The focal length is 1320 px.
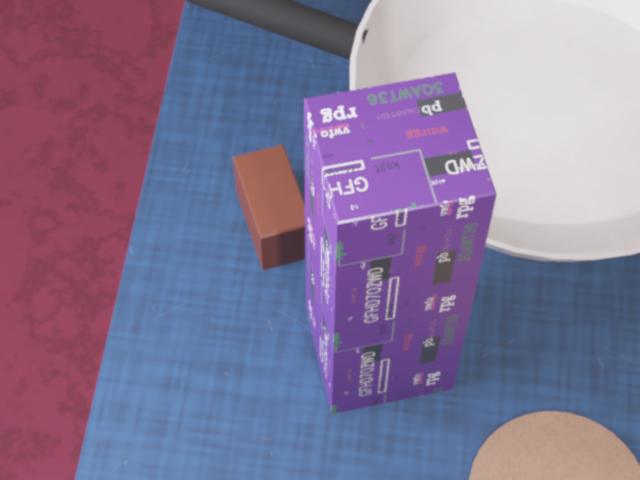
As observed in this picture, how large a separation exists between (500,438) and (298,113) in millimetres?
237

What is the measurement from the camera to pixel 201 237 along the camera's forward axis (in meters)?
0.758

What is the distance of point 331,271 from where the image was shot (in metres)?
0.582

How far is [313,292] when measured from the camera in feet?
2.222

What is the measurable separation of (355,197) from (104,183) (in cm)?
132.7

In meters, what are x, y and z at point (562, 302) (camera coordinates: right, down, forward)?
(0.135, 0.035, 0.738)

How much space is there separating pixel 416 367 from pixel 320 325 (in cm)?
5.3

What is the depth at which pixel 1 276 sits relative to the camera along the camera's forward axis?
175.3cm

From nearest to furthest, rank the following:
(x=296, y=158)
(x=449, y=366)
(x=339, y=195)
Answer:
(x=339, y=195), (x=449, y=366), (x=296, y=158)

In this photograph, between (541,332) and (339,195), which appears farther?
(541,332)

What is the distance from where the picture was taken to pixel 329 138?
0.553m

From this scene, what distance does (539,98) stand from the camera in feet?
2.636

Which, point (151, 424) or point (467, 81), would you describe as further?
point (467, 81)

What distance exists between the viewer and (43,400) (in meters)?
1.664

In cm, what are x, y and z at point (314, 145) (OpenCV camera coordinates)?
(-0.2, -4.0, 55.8)

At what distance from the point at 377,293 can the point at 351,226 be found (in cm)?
6.5

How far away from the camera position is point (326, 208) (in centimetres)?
55.8
